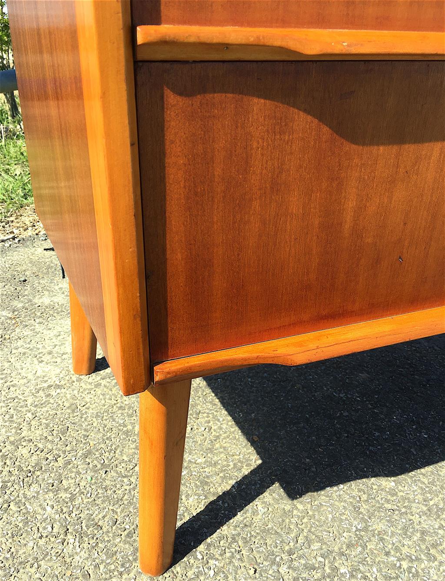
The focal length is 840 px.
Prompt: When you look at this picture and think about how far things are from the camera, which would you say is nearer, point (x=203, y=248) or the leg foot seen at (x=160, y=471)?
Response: Point (x=203, y=248) is closer to the camera.

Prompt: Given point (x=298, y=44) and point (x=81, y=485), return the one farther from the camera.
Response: Point (x=81, y=485) is the more distant one.

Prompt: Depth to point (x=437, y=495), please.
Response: About 81.1 centimeters.

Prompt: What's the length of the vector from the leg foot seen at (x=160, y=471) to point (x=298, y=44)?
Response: Best guess: 35.6 centimeters.

